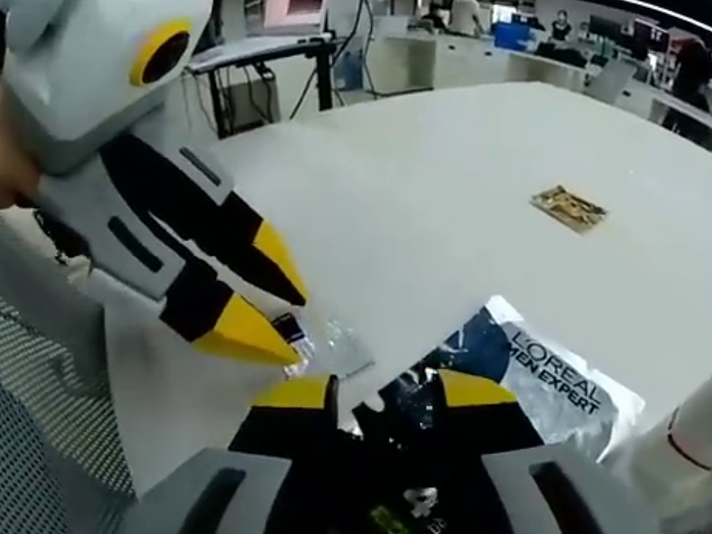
> What is the distance between the camera and the spot at pixel (x=547, y=230)? No need to be exact.
24 cm.
> The spot at pixel (x=461, y=128) — depth? No need to be exact.
43 cm.
> What is the Euclidean distance between the spot at pixel (x=155, y=297) and the spot at pixel (x=351, y=310)? No need to be exact.
12 cm.
